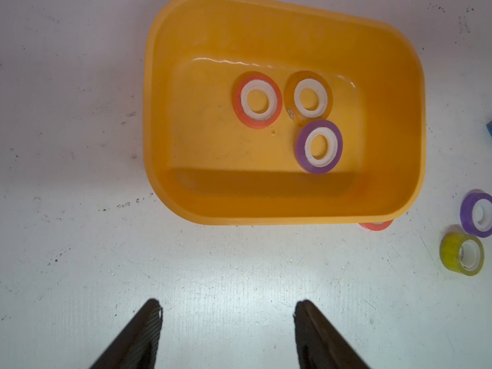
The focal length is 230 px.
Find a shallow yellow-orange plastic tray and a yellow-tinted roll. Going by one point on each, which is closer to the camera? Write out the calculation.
Shallow yellow-orange plastic tray: at (224, 171), depth ≈ 23.6 cm
Yellow-tinted roll: at (461, 247), depth ≈ 27.8 cm
Comparison: 23.6 < 27.8
Closer to the camera: shallow yellow-orange plastic tray
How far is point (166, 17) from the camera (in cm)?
16.5
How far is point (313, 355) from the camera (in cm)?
7.8
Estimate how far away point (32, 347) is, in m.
0.200
